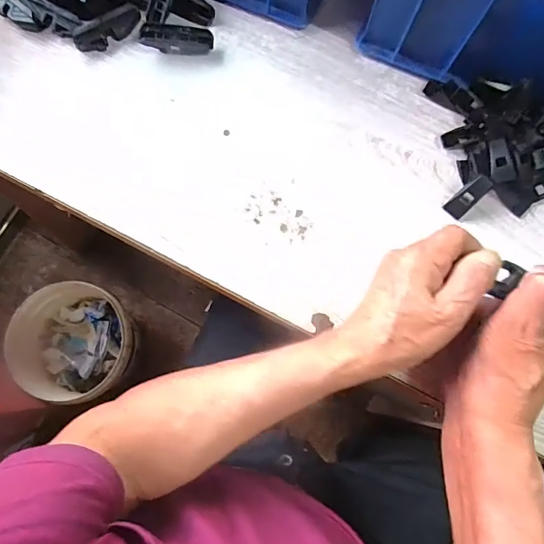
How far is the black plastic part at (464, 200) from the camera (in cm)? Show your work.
Endpoints: (449, 214), (488, 178)
Actual size ≈ 4.8 cm
Size in pixels = √((488 - 449)² + (214 - 178)²) = 53 px
Focal length ≈ 400 px
Distance = focal length · actual size / size in pixels = 400 · 4.8 / 53 = 36.2 cm
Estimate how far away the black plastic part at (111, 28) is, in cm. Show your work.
Endpoints: (74, 44), (140, 14)
Actual size ≈ 7.4 cm
Size in pixels = √((140 - 74)² + (44 - 14)²) = 72 px
Distance = focal length · actual size / size in pixels = 400 · 7.4 / 72 = 41.1 cm
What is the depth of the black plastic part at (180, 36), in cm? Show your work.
Endpoints: (138, 36), (213, 42)
Actual size ≈ 7.6 cm
Size in pixels = √((213 - 138)² + (42 - 36)²) = 75 px
Distance = focal length · actual size / size in pixels = 400 · 7.6 / 75 = 40.5 cm
